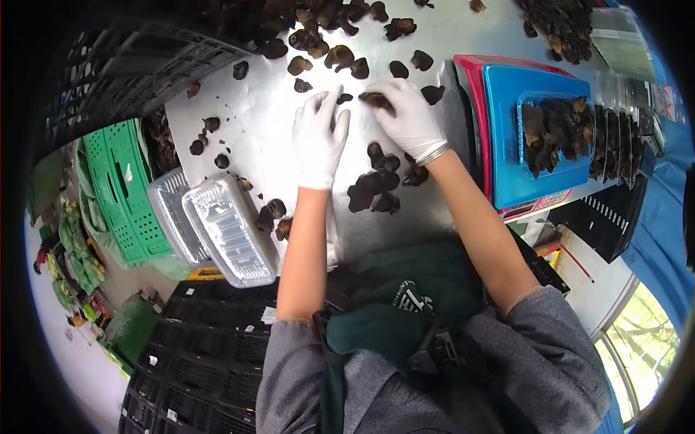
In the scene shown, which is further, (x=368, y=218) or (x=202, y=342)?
(x=202, y=342)

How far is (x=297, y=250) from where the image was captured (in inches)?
12.50

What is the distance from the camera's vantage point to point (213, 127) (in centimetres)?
30.0

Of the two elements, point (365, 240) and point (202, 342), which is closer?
point (365, 240)

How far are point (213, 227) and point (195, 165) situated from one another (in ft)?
0.443

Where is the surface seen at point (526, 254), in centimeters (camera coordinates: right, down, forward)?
(67.0, 14.0, 72.6)

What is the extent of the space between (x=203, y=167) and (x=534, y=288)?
0.588m

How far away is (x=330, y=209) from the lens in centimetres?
41.5

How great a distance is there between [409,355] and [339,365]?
0.272 ft

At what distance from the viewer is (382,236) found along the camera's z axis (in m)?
0.452

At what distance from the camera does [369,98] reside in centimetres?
29.7

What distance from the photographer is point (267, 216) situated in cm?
39.4

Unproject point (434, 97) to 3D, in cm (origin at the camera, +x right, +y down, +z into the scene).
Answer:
(11.8, -20.5, 31.6)

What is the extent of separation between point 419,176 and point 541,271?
713 millimetres

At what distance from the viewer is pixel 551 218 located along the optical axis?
130.0cm

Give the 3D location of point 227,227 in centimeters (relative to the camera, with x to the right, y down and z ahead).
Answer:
(-26.9, 1.3, 38.2)

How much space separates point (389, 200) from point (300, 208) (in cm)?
15.8

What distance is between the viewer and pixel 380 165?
0.355m

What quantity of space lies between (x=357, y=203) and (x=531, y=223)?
5.574ft

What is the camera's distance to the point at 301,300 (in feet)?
0.984
